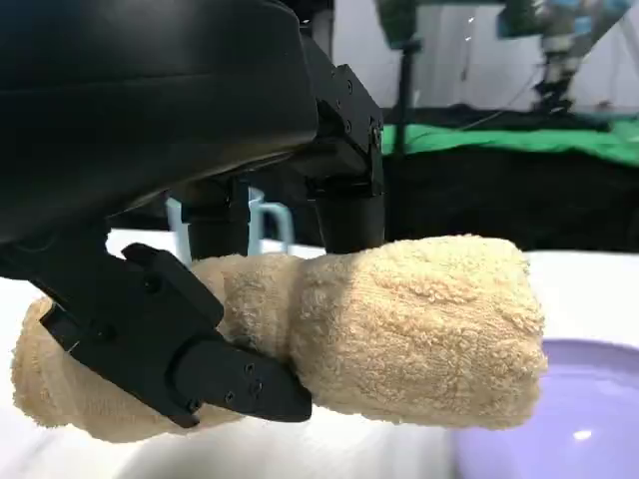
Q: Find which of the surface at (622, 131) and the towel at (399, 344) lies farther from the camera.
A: The surface at (622, 131), I'd say.
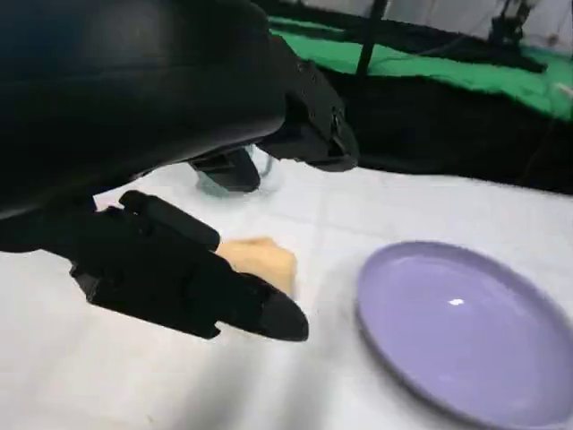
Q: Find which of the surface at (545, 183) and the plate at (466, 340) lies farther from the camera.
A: The surface at (545, 183), I'd say.
